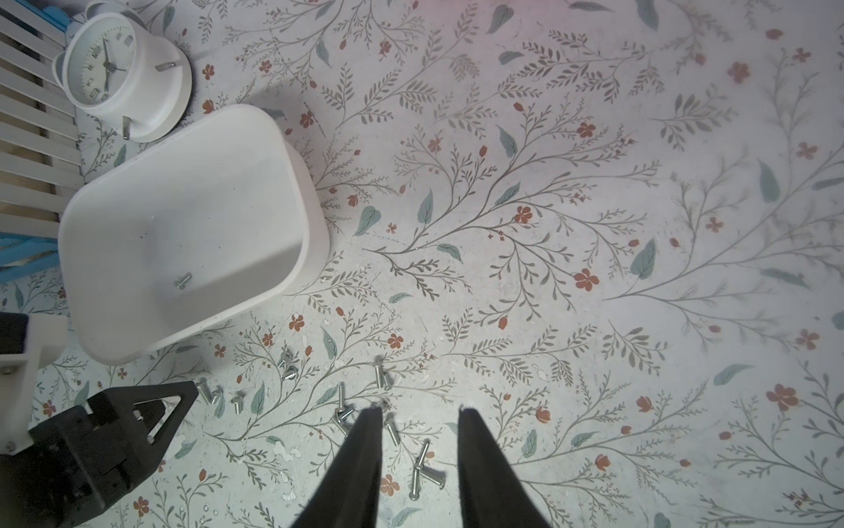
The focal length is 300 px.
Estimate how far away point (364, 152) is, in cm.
30.6
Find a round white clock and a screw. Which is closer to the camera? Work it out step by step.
Round white clock: at (121, 72), depth ≈ 30.6 cm
Screw: at (414, 479), depth ≈ 26.9 cm
Depths: 26.9 < 30.6
Closer: screw
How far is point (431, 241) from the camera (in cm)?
28.7
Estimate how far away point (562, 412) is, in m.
0.257
